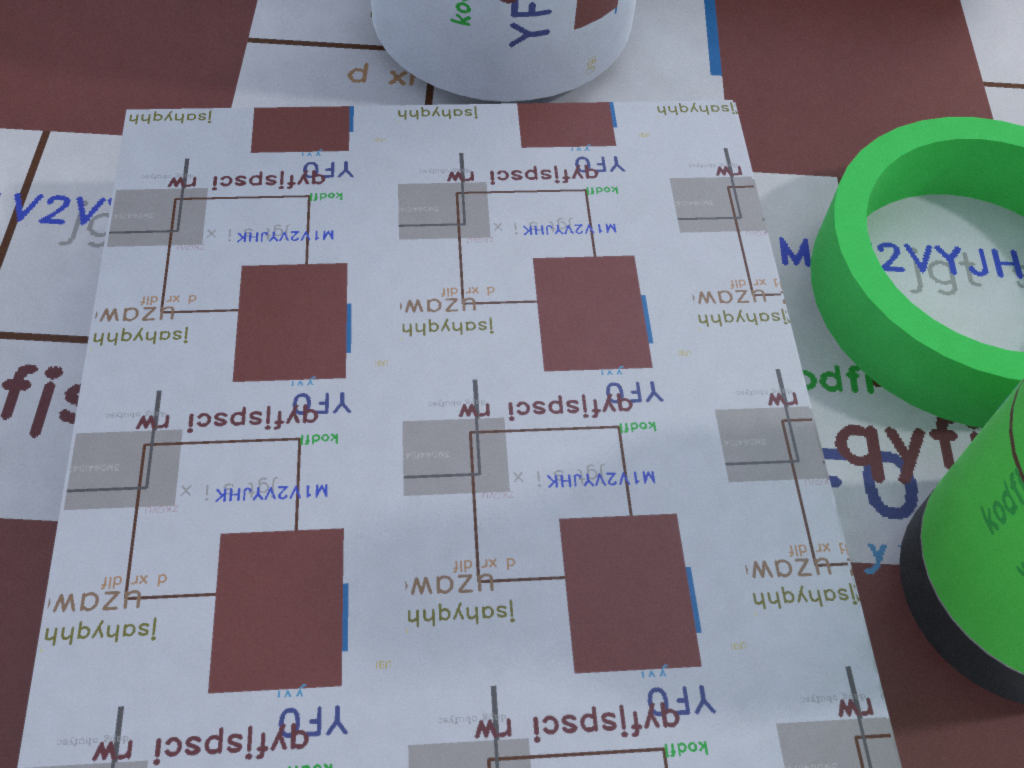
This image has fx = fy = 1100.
distance camera pixel (x=25, y=659)
A: 251 millimetres B: 142 millimetres
A

Please estimate how far pixel (x=387, y=280) lies from pixel (x=25, y=659).
A: 59 millimetres B: 122 millimetres C: 85 millimetres
B

Estimate the distance from the camera to pixel (x=729, y=235).
A: 148 millimetres B: 286 millimetres C: 553 millimetres D: 76 millimetres
B

Is the distance from the camera to pixel (x=387, y=280) greater than the distance to pixel (x=317, y=660)?
A: Yes B: No
A

Tell me the distance from the camera to pixel (x=494, y=308).
A: 157 millimetres B: 270 millimetres
B

Pixel (x=294, y=474) is less than 600 millimetres from camera, true?
A: Yes B: No
A

